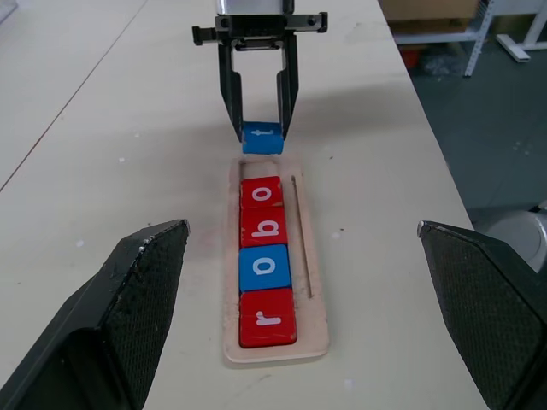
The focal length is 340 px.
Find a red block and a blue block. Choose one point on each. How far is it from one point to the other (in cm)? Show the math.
Red block: at (267, 311), depth ≈ 19.1 cm
Blue block: at (265, 269), depth ≈ 20.8 cm
Difference in the image plane ≈ 2.1 cm
Depth difference = 20.8 − 19.1 = 1.7 cm
Total distance = √(difference in the image plane² + depth difference²) = √(2.1² + 1.7²) = 2.7 cm
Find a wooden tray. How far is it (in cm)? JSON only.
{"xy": [312, 342], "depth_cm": 18.2}
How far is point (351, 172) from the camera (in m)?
0.270
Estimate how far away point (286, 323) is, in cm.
18.6
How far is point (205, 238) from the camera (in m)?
0.236
